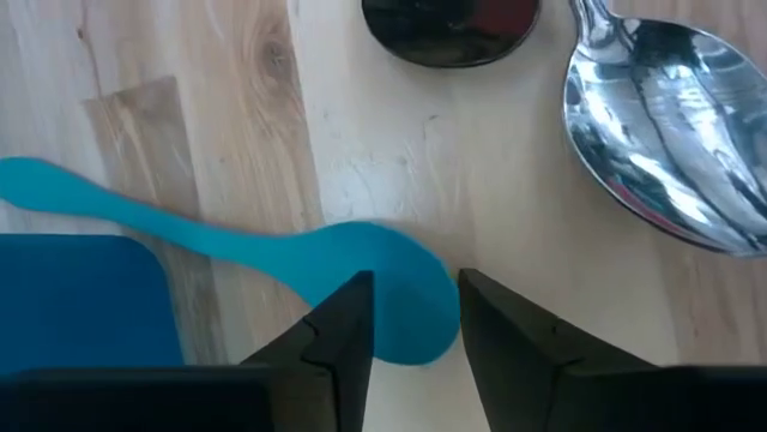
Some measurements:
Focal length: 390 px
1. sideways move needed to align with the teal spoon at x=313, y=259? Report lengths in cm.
Left by 3.2 centimeters
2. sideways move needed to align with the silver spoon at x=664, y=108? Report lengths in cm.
Right by 4.7 centimeters
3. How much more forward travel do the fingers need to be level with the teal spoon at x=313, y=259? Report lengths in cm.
Around 1.1 centimeters
